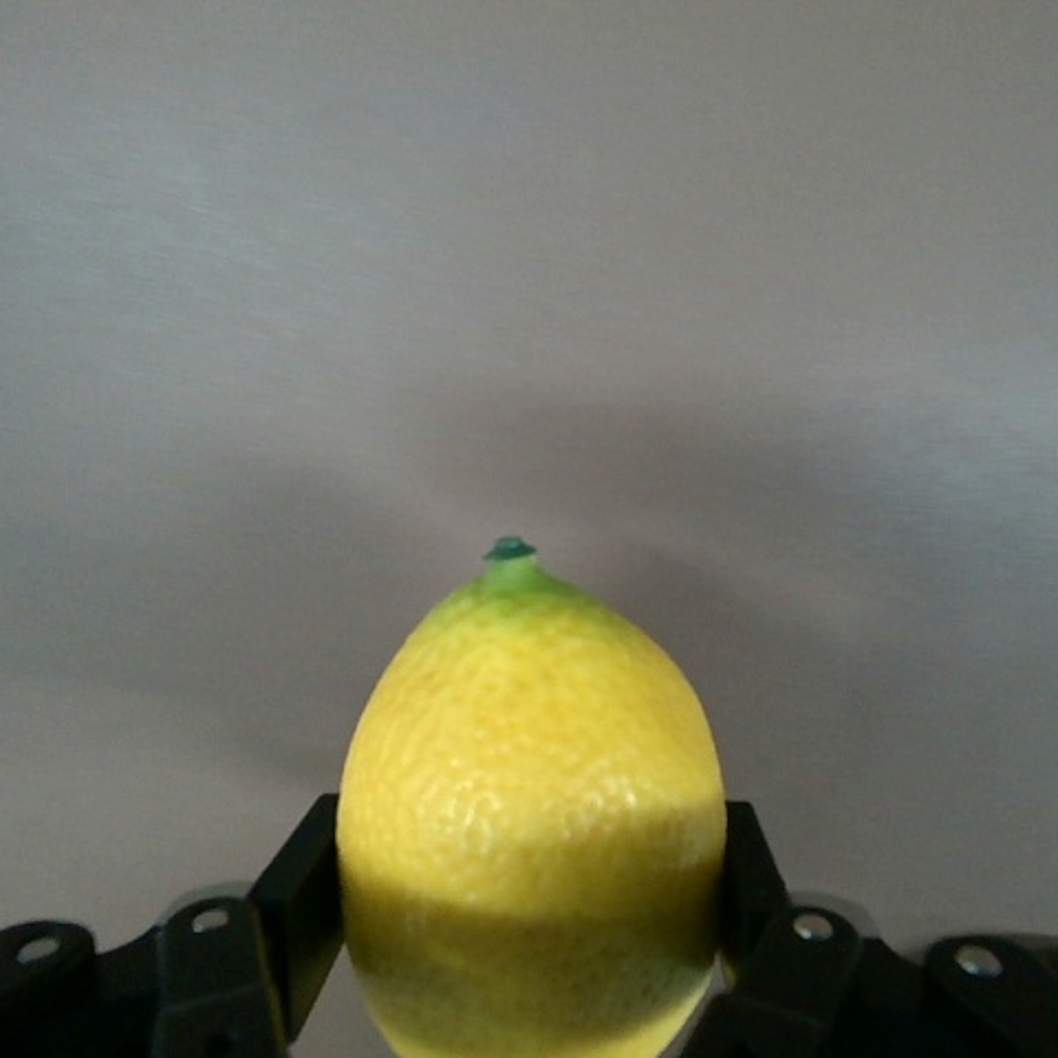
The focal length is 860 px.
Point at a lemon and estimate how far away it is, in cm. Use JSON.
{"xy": [530, 816], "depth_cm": 11.0}
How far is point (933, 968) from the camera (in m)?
0.11
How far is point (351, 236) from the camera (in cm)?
20.9
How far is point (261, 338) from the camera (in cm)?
21.2
